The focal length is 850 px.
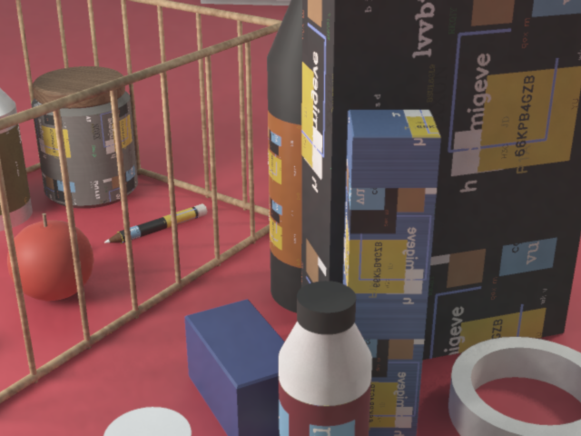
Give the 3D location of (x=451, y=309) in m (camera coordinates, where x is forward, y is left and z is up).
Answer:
(0.571, -0.108, -0.061)

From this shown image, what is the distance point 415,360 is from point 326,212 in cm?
10.3

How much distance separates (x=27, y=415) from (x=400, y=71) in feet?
1.023

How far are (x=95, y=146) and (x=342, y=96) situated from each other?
0.351 m

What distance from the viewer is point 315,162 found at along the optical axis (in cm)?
52.7

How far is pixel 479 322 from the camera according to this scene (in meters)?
0.584

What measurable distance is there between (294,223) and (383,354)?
0.146m

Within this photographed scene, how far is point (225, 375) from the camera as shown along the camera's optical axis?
494mm

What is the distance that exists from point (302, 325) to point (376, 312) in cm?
6.4

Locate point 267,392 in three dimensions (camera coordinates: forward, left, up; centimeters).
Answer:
(49.3, 1.3, -10.1)

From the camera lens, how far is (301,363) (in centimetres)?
42.8

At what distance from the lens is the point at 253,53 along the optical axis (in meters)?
1.250

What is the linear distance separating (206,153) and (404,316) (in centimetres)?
36.7

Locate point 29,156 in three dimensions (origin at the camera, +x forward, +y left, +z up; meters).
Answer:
(0.906, 0.277, 0.065)

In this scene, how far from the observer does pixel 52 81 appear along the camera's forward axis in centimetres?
77.2

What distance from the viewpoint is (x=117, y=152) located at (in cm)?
57.1

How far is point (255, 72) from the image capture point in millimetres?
1168

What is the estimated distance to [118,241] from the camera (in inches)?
28.70
